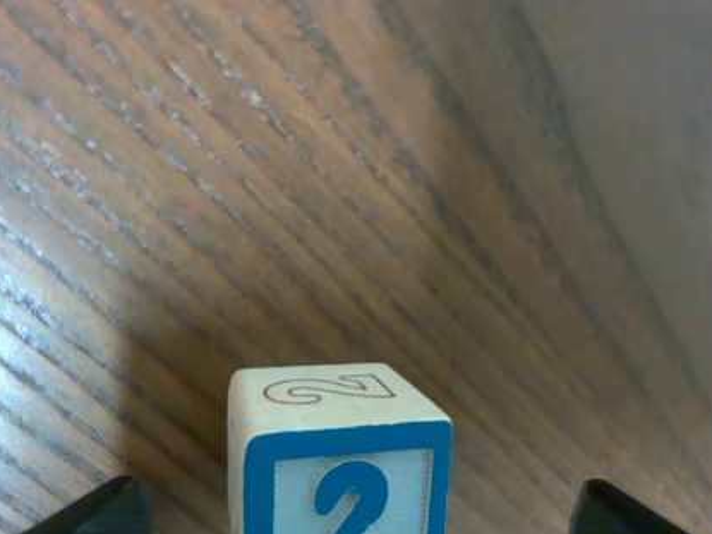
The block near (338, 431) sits 2.7 centimeters from the gripper's fingertips.
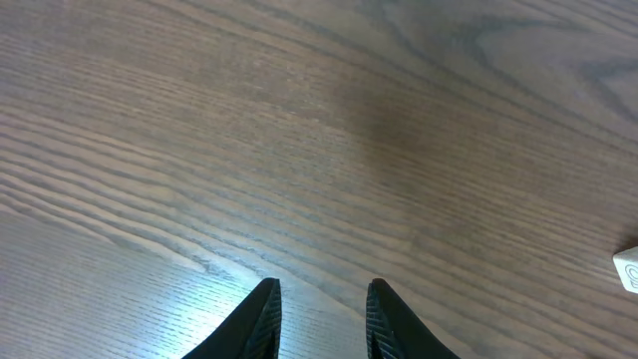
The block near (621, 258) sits 28.9 centimeters from the gripper's fingertips.
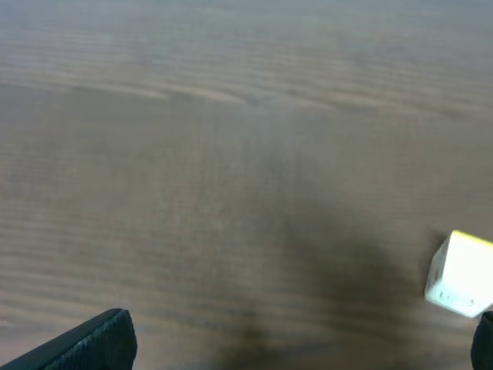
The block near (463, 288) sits 12.1 centimeters from the gripper's fingertips.
